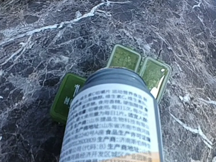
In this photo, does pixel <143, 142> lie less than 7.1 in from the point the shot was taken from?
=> yes
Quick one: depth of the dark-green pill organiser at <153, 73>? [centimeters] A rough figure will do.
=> 18 cm
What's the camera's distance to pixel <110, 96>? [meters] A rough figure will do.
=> 0.09 m
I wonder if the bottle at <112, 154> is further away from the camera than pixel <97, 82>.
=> no
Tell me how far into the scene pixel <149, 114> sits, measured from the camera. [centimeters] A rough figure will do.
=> 9 cm
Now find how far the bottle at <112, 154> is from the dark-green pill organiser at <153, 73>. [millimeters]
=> 120 mm
